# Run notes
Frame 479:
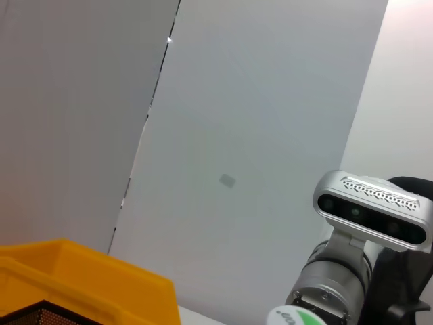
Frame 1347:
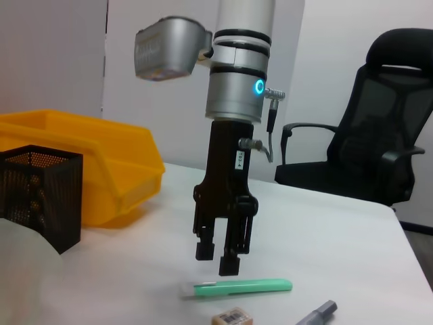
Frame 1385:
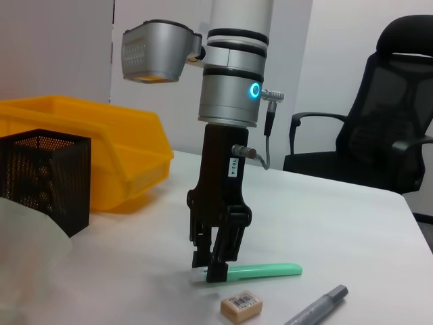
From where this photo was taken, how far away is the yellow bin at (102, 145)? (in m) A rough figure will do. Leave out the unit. 0.5
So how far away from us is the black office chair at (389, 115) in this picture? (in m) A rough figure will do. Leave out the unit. 2.1
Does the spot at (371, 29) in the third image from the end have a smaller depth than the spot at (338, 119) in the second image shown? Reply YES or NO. YES
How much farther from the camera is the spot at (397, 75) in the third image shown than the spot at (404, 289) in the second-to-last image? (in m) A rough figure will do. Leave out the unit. 1.6
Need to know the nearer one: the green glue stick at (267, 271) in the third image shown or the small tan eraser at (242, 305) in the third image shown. small tan eraser
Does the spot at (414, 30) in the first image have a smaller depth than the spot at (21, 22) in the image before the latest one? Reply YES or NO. NO
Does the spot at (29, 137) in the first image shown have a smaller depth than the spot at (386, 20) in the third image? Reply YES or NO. YES
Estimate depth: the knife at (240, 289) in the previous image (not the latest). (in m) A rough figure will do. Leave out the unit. 0.4
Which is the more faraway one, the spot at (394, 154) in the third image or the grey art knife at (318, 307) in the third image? spot at (394, 154) in the third image
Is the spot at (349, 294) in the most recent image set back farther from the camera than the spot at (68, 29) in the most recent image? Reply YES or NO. NO
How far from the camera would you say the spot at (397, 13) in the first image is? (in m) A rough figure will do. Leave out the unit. 2.2
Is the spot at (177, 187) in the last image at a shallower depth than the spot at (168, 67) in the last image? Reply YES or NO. NO
